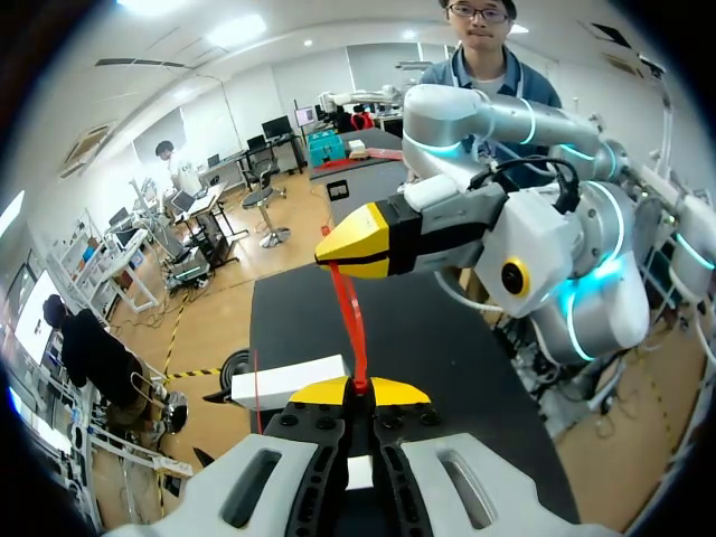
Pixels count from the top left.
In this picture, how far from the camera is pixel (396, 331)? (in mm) It's roughly 629 millimetres from the lens.
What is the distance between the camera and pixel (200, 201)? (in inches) I'd say 79 inches.
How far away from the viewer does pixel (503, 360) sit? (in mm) It's 503 millimetres away.
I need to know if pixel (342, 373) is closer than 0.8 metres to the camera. yes
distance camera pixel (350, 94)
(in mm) It's 1446 millimetres away.
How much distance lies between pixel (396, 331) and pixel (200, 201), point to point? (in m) Straight line: 2.46 metres.
